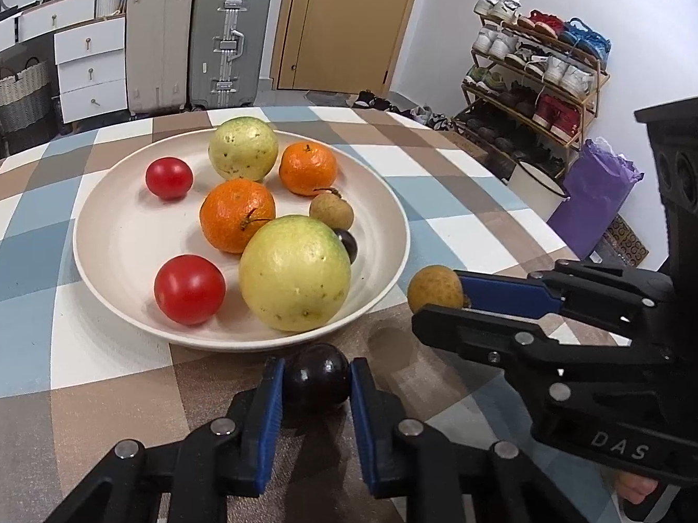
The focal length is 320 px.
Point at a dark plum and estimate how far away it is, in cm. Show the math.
Location: (316, 381)
Endpoints: (313, 344), (318, 413)
Span in pixels = sqrt((318 - 313)^2 + (413 - 344)^2) = 69 px
Real span: about 2.5 cm
Depth = focal length * real span / span in pixels = 320 * 2.5 / 69 = 11.6 cm
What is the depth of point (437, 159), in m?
0.339
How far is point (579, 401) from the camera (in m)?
0.061
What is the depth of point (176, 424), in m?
0.112
